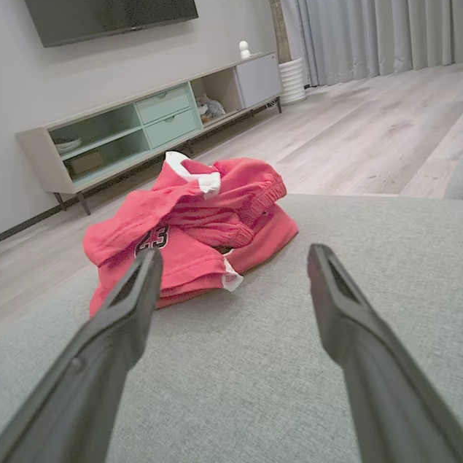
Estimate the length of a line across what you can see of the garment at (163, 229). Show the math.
True span ≈ 18.8 cm
Opposite edges: (84, 248), (274, 203)
Span in the image = √((274 - 84)² + (248 - 203)²) = 195 px
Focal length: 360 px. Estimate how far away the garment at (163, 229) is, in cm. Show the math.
Distance = focal length · true span / span in the image = 360 · 18.8 / 195 = 34.7 cm
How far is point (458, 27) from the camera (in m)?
2.898
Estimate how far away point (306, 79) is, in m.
3.905
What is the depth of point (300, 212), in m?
0.443
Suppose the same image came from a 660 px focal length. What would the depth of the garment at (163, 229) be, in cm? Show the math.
Distance = focal length · true span / span in the image = 660 · 18.8 / 195 = 63.6 cm
